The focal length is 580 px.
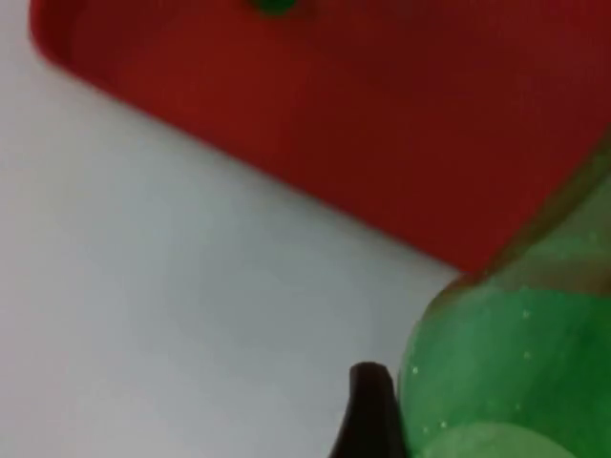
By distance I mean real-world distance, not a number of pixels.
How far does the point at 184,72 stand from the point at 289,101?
5.9 cm

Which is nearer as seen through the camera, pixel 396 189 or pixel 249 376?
pixel 249 376

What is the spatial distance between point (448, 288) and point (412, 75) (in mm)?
124

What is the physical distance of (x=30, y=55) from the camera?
1.026 feet

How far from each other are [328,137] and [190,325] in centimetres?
12.7

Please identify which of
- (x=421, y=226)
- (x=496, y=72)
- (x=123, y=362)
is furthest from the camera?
(x=496, y=72)

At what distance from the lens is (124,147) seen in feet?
1.03

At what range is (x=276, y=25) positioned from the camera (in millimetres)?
329

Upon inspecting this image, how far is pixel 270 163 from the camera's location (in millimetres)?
316

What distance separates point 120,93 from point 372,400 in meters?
0.26

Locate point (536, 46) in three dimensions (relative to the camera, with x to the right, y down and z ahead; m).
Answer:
(0.137, -0.119, 0.349)

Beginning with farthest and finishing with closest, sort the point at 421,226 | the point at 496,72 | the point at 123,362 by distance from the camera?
the point at 496,72
the point at 421,226
the point at 123,362

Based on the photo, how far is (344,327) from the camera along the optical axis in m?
0.31

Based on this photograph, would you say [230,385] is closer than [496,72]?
Yes

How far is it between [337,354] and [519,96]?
0.604ft

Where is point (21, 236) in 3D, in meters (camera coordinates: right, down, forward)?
(-0.145, -0.005, 0.300)

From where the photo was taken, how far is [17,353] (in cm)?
29.2

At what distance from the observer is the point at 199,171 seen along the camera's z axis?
316 millimetres

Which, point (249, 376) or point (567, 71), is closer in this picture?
point (249, 376)

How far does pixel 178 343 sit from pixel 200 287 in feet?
0.10

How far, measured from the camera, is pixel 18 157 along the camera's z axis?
30.5 centimetres

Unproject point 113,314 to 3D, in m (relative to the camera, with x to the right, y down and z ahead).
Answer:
(-0.098, 0.035, 0.300)

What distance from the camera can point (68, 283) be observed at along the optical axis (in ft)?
0.98
